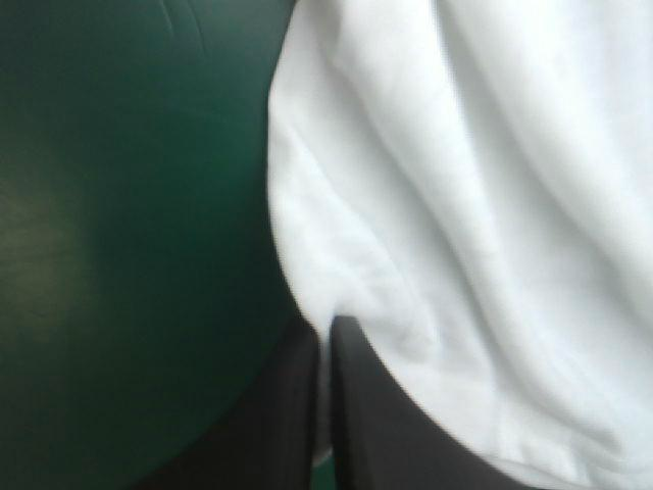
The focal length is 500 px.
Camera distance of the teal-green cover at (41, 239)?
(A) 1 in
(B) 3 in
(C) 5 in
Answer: (C) 5 in
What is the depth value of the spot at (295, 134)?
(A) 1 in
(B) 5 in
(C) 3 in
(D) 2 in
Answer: (B) 5 in
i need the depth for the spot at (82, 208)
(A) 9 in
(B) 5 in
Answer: (B) 5 in
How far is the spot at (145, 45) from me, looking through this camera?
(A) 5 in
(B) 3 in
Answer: (A) 5 in
